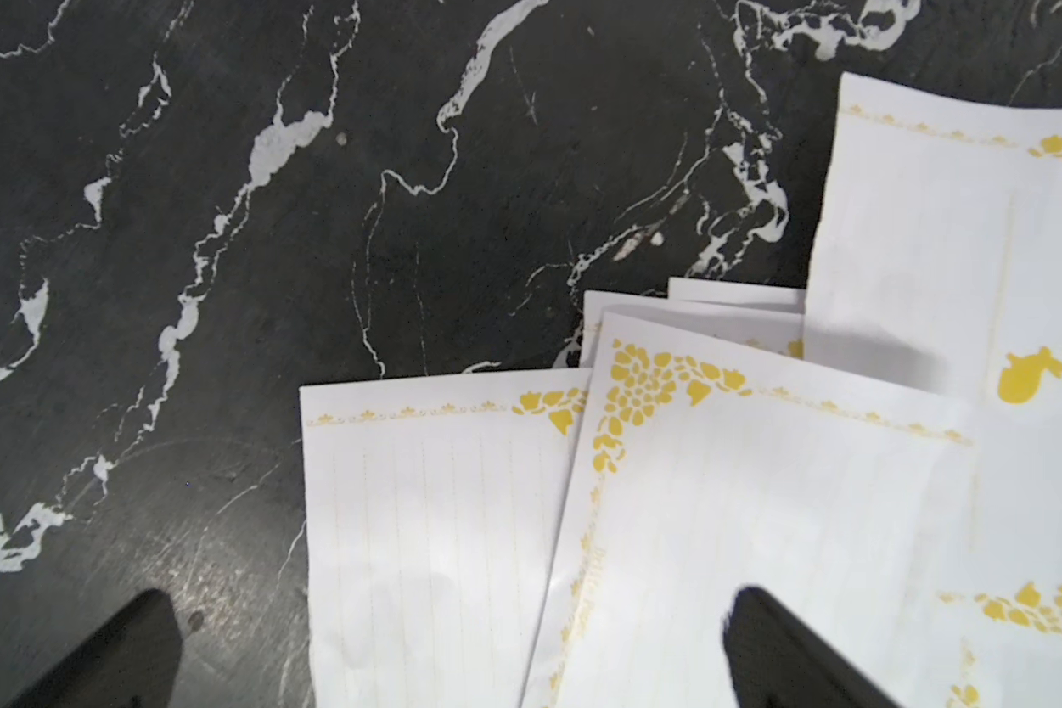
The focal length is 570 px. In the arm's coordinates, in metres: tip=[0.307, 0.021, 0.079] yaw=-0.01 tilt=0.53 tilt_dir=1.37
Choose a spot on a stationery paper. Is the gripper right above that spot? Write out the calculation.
Stationery paper: at (435, 460)
Going straight down, the gripper lands at: (428, 501)
Error right in the image ≈ 0.002 m
Error up in the image ≈ 0.011 m
Image right, in the arm's axes = (cos(yaw), sin(yaw)) = (cos(-0.01), sin(-0.01)) = (1.000, -0.010)
Image up, in the arm's axes = (-sin(yaw), cos(yaw)) = (0.010, 1.000)
Move = error right × image right + error up × image up = 0.002 × (1.000, -0.010) + 0.011 × (0.010, 1.000) = (0.002, 0.011) m
New position = tip + move = (0.307, 0.021) + (0.002, 0.011) = (0.309, 0.032) m
Distance to move = √(0.002² + 0.011²) = 0.011 m
Lined up (within 0.02 m)? 0.011 < 0.02, so yes
